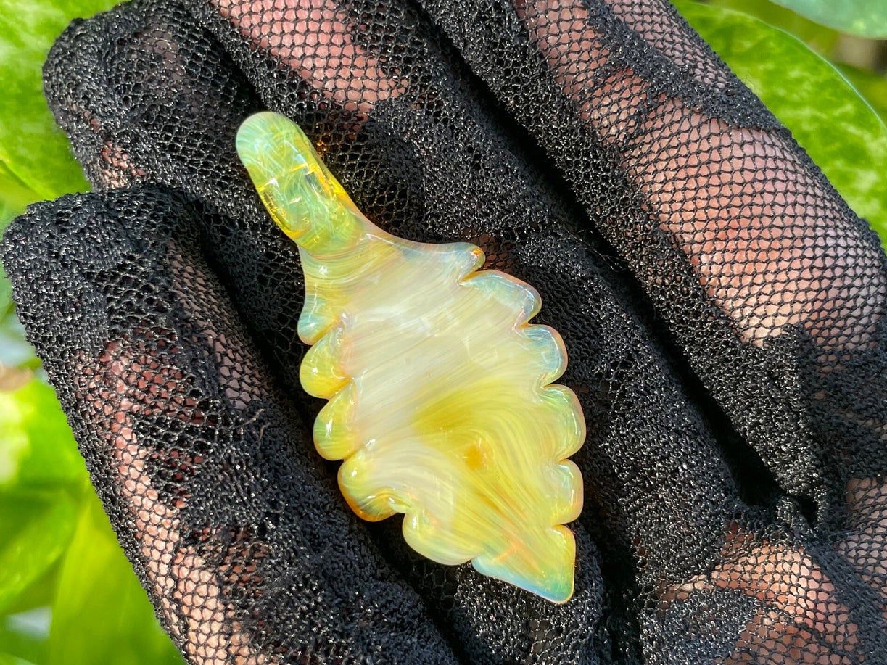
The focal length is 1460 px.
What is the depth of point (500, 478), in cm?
13.5
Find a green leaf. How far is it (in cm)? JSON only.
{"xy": [848, 158], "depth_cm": 16.2}
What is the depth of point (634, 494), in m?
0.14
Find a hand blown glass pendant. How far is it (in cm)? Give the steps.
Position in the image: (429, 377)
Edge pixels: (257, 117), (568, 595)
Size in the image = √((568 - 257)² + (595 - 117)²) = 570 px
Actual size ≈ 5.3 cm
Distance = focal length · actual size / size in the image = 1460 · 5.3 / 570 = 13.6 cm
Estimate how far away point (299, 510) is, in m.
0.13
